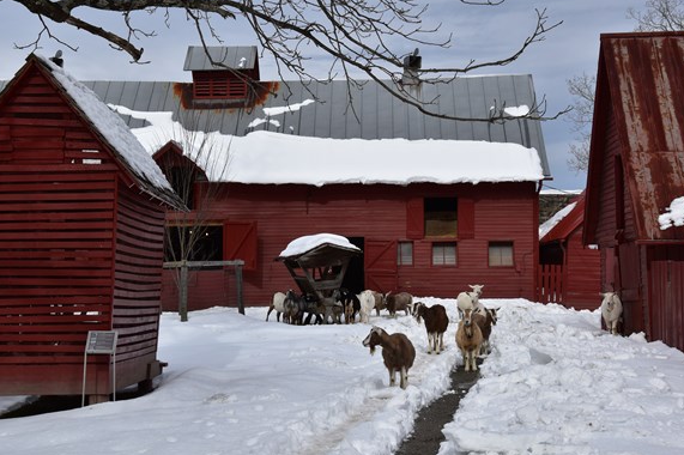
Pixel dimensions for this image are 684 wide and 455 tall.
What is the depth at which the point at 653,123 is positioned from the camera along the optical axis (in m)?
16.6

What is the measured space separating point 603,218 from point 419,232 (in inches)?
409

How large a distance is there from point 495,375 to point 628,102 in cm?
860

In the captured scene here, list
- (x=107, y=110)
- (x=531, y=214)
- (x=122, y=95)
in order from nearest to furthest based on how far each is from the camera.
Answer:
(x=107, y=110), (x=531, y=214), (x=122, y=95)

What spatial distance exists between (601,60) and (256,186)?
51.8 ft

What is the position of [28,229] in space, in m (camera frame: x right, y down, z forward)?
(-4.72, 0.03, 10.85)

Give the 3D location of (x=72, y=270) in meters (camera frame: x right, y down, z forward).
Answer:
(-4.02, 0.63, 10.76)

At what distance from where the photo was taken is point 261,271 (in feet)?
100

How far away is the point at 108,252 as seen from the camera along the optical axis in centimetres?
1081

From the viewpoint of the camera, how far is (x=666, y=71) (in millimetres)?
17814

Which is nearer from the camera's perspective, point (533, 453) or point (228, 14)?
point (533, 453)

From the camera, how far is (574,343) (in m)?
15.2

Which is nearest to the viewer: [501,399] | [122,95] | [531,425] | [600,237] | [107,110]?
[531,425]

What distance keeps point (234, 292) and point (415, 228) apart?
8.00 m

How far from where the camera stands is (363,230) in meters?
30.6

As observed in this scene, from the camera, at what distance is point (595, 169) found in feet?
69.0

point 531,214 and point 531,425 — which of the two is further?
point 531,214

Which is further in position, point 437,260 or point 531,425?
point 437,260

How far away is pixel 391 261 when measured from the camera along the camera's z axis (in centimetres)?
3016

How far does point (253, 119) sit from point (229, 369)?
72.0ft

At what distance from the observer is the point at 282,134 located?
3262 centimetres

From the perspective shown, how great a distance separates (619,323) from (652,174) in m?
4.51

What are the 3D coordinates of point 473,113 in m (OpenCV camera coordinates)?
(6.07, -5.28, 33.48)
